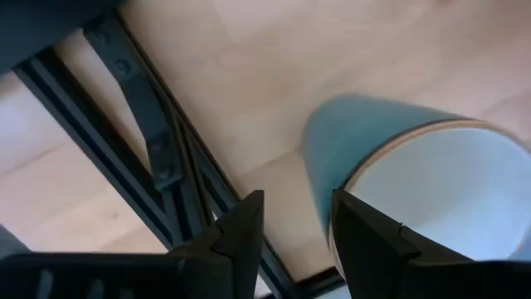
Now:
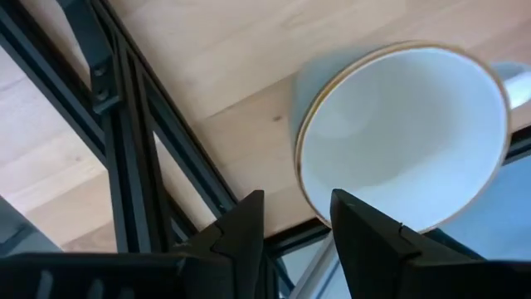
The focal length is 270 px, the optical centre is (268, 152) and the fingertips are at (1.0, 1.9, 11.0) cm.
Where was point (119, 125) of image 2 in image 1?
[181, 203]
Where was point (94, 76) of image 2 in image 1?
[153, 152]
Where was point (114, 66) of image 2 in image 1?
[171, 142]
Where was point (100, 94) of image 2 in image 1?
[162, 172]
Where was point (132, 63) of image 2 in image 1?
[183, 132]
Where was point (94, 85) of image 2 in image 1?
[153, 163]
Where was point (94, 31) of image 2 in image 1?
[149, 104]
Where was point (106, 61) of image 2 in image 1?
[162, 135]
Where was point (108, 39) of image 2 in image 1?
[163, 111]
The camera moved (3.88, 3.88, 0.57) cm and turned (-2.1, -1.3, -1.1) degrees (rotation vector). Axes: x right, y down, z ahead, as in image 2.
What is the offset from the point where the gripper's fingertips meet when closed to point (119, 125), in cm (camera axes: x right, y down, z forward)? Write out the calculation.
Match in image 1: (181, 203)
Lens distortion: small
With the camera's turn undone = (181, 203) rotated by (2.1, 1.3, 1.1) degrees = (187, 191)
Disparity in x = 187 - 119 = 68 px
Pixels from centre = 187 - 268 = -81 px
Depth = (focal length · move right - pixels from centre · move ahead) / disparity = (270 · 3.88 - (-81) · 0.57) / 68 = (1047.6 - (-46.17)) / 68 = 1093.77 / 68 = 16.1 cm
Right of the camera = (x - centre x) · depth / focal length = (119 - 268) · 16.1 / 270 = -8.9 cm
Down from the camera = (y - centre y) · depth / focal length = (125 - 152) · 16.1 / 270 = -1.6 cm
From the fingertips = (right, down, depth) - fingertips = (-8.9, -1.6, 16.1) - (1.0, 1.9, 11.0) = (-9.9, -3.5, 5.1) cm
If I closed now, would that point be between the fingertips? no
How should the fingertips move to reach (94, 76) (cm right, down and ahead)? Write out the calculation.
Match in image 1: (153, 152)
Lens distortion: small
With the camera's turn undone = (153, 152) rotated by (2.1, 1.3, 1.1) degrees = (160, 140)
Disparity in x = 160 - 94 = 66 px
Pixels from centre = 160 - 268 = -108 px
Depth = (focal length · move right - pixels from centre · move ahead) / disparity = (270 · 3.88 - (-108) · 0.57) / 66 = (1047.6 - (-61.56)) / 66 = 1109.16 / 66 = 16.8 cm
Right of the camera = (x - centre x) · depth / focal length = (94 - 268) · 16.8 / 270 = -10.8 cm
Down from the camera = (y - centre y) · depth / focal length = (76 - 152) · 16.8 / 270 = -4.7 cm
From the fingertips = (right, down, depth) - fingertips = (-10.8, -4.7, 16.8) - (1.0, 1.9, 11.0) = (-11.8, -6.6, 5.8) cm
If I closed now, would that point be between the fingertips? no
